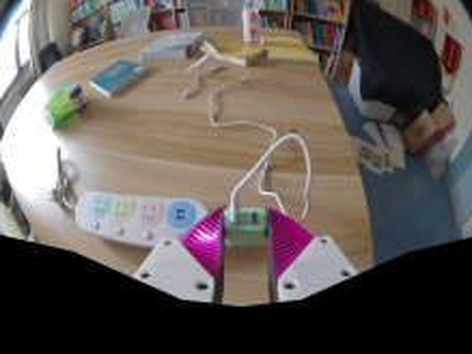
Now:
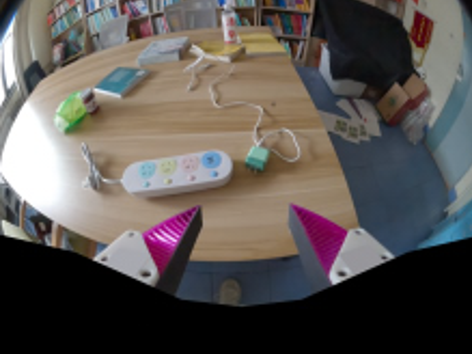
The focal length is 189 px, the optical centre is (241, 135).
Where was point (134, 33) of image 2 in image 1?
[156, 26]
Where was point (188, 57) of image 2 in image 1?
[197, 55]
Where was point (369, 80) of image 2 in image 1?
[399, 105]
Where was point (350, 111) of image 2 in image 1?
[376, 136]
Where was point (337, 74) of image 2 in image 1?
[367, 94]
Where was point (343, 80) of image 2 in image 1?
[373, 102]
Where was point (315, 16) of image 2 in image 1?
[348, 28]
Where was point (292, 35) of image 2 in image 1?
[322, 46]
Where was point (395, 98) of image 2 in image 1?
[423, 127]
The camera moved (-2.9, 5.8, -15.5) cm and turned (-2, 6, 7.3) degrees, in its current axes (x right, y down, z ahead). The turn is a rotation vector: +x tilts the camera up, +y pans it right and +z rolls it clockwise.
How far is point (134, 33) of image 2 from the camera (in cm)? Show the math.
Same point in image 1: (156, 26)
Lens distortion: too large to triangulate
Depth by eye ≈ 183.6 cm
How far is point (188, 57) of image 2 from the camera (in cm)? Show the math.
Same point in image 1: (197, 55)
Lens distortion: too large to triangulate
Depth by eye ≈ 76.9 cm
